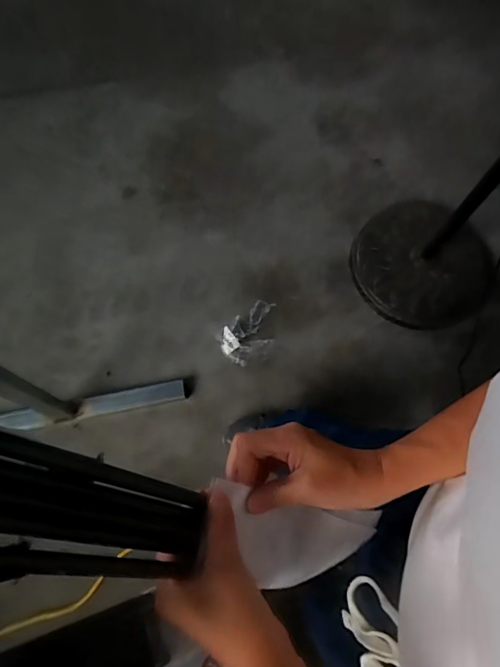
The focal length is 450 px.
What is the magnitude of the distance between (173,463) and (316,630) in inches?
23.67

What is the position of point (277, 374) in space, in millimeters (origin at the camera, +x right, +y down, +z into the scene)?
(78, 116, 1275)

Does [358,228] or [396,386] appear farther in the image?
[358,228]

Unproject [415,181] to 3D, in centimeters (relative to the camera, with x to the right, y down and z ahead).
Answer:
(58.3, -53.6, 158.7)

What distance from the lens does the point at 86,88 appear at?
1.45m

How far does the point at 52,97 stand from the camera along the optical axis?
4.693ft

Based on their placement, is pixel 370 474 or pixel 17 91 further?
pixel 17 91

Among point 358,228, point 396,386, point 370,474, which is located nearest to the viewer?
point 370,474

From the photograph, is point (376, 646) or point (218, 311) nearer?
point (376, 646)

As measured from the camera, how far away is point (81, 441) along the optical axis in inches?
46.28

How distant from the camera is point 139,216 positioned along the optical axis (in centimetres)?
144.3

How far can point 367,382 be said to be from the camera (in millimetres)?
1273

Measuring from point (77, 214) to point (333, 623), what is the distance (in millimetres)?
1271

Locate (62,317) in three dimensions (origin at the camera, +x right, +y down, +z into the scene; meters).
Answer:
(-0.525, -0.045, 1.259)

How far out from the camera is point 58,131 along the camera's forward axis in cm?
146.4

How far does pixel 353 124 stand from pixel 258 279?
0.76m

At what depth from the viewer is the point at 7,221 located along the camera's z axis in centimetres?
132.4

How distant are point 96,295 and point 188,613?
120.7 cm

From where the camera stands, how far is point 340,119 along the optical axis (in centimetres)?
159.9

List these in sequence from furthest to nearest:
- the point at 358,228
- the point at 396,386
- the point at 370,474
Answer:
the point at 358,228 > the point at 396,386 > the point at 370,474

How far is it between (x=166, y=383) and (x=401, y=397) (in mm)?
652

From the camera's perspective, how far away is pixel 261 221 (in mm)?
1410

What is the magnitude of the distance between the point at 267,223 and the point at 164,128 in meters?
0.52
